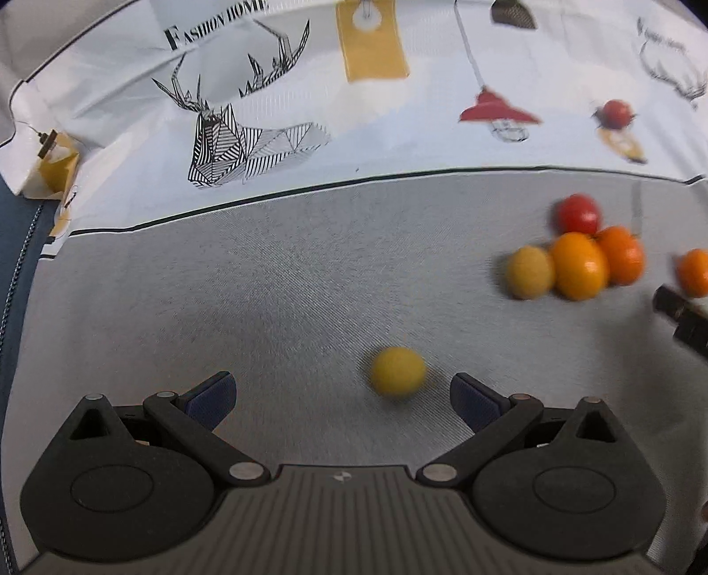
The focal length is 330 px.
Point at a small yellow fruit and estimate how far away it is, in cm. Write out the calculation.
Position in the image: (397, 370)
Opposite edges: (369, 368), (426, 377)
Size in the image = sqrt((426 - 369)^2 + (377 - 368)^2) = 58 px
True size ≈ 2.9 cm
Distance from the camera = focal length * true size / size in the image = 330 * 2.9 / 58 = 16.5 cm
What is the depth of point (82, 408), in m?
0.071
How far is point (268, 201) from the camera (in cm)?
22.2
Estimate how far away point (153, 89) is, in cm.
26.8
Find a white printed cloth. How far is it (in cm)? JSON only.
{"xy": [310, 101], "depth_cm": 25.8}
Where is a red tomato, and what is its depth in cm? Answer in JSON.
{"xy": [578, 213], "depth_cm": 16.3}
